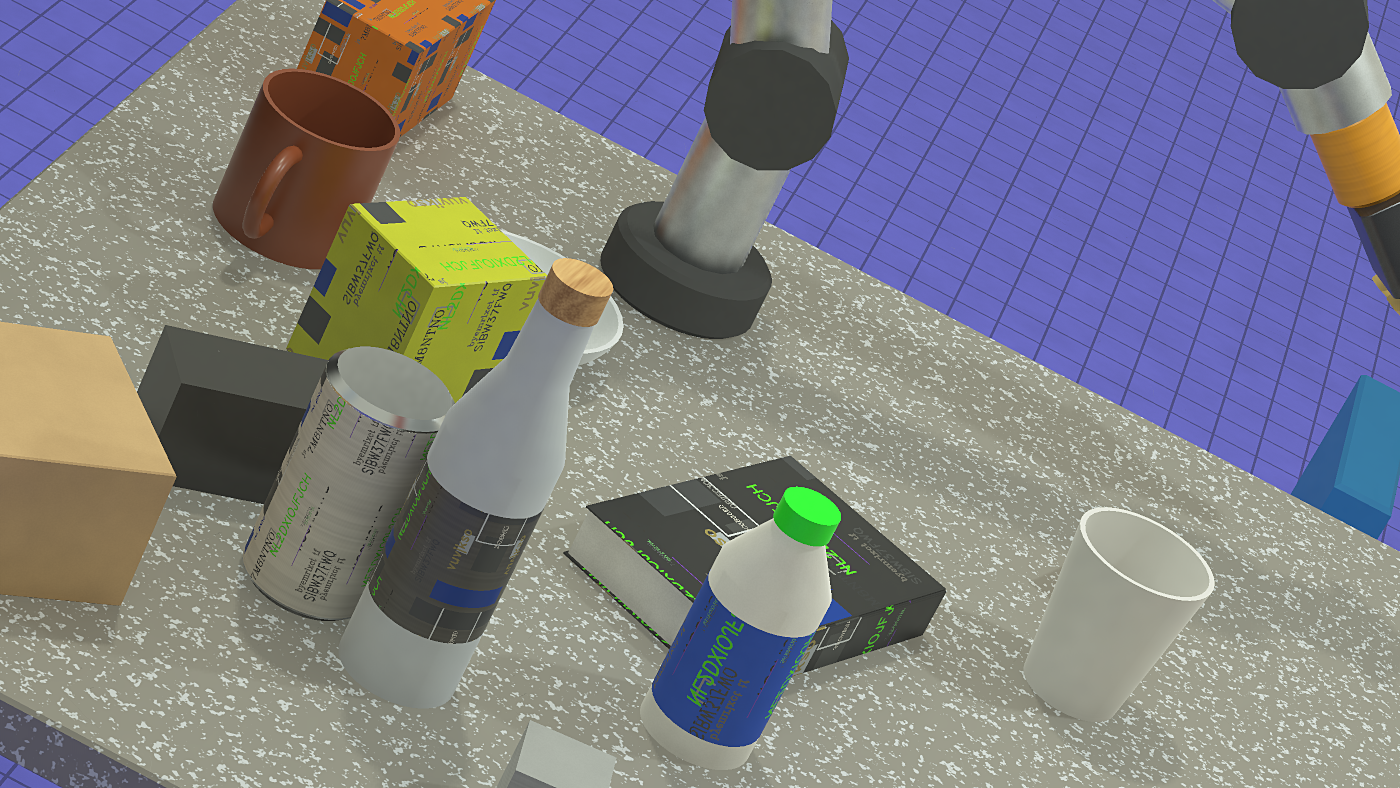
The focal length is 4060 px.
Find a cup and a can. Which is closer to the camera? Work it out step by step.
Cup: pixel (1113, 612), depth: about 213.9 cm
Can: pixel (344, 481), depth: about 191.0 cm
Comparison: 191.0 < 213.9
Closer to the camera: can
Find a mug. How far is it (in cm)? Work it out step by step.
Location: (303, 165)
Opposite edges: (239, 141), (372, 198)
Size in pixels = sqrt((372 - 239)^2 + (198 - 141)^2) = 145 px
Actual size: about 7.9 cm
Distance from the camera = focal length * actual size / size in pixels = 4060 * 7.9 / 145 = 221.2 cm
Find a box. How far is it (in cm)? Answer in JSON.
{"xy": [421, 289], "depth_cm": 208.3}
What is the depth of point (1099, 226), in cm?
443.6
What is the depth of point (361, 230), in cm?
210.9
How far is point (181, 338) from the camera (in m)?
2.00
